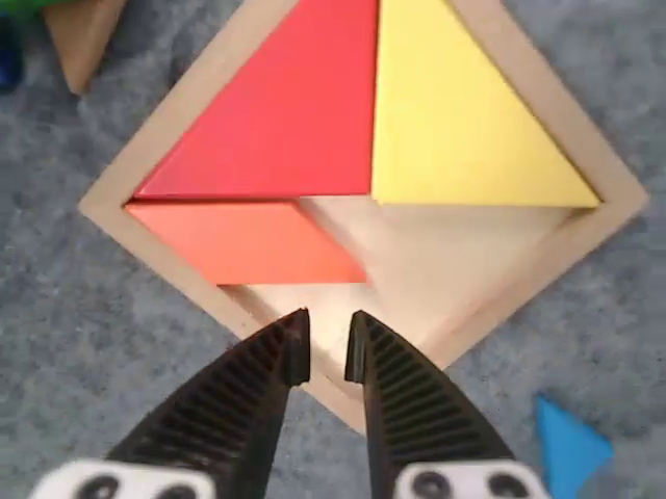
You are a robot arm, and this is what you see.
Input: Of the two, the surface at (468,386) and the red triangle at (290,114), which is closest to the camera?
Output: red triangle at (290,114)
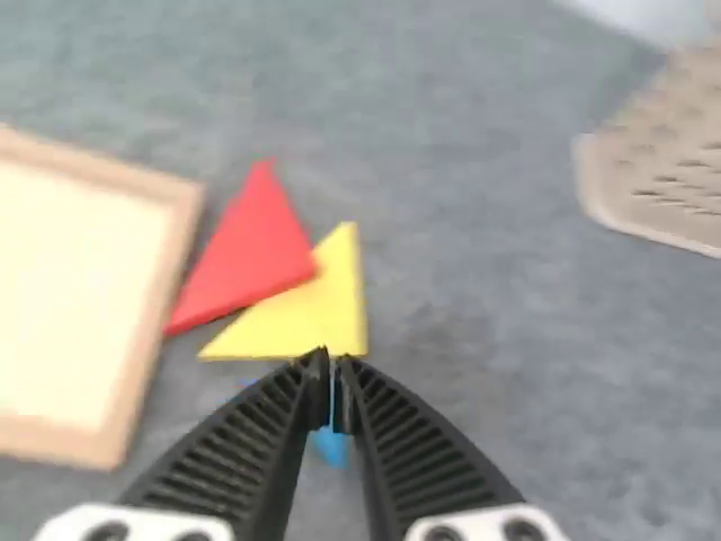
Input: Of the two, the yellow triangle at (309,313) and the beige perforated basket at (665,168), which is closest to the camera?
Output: yellow triangle
